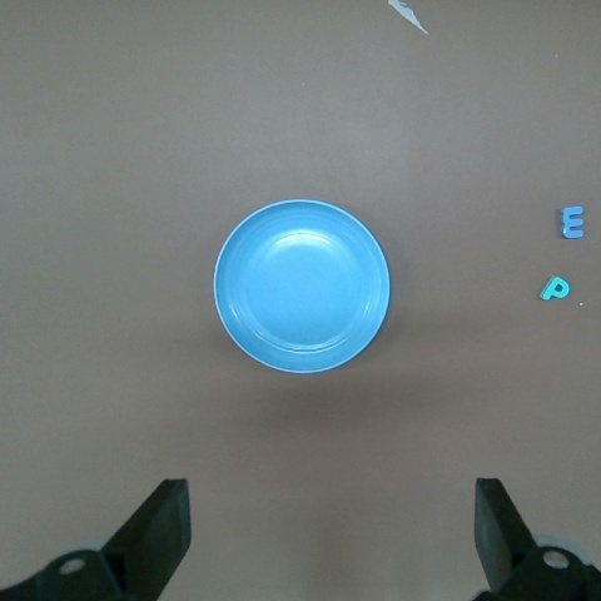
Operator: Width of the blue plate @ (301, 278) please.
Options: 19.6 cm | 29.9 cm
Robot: 19.6 cm
